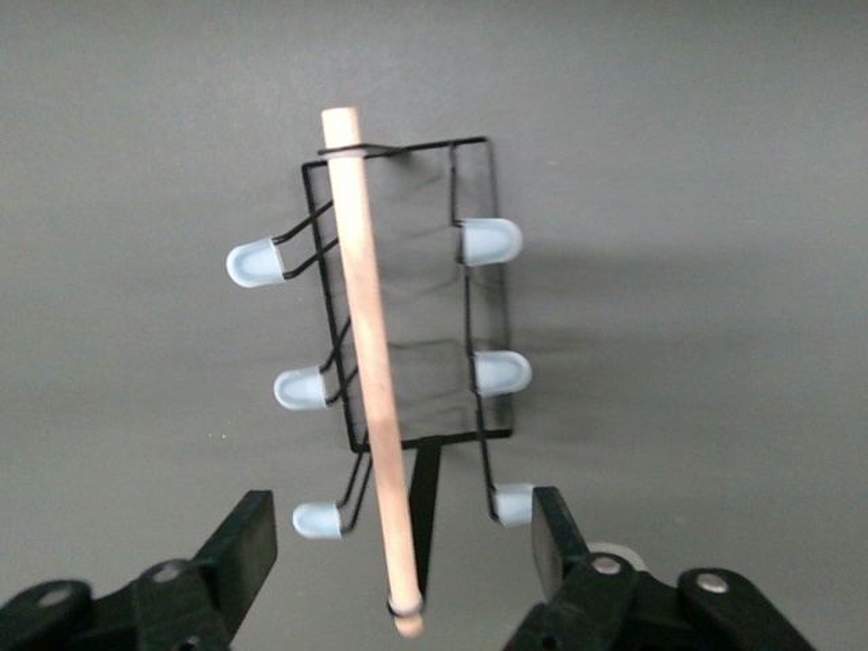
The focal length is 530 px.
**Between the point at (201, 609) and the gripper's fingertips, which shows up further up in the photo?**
The gripper's fingertips are further up in the photo.

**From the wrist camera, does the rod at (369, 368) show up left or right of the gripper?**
It's left for the rod at (369, 368).

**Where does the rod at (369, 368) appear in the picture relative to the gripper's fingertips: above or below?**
The rod at (369, 368) appears above the gripper's fingertips in the picture.

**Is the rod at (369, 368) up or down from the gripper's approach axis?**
Shift up.

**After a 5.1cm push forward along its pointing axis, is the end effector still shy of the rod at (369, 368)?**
yes

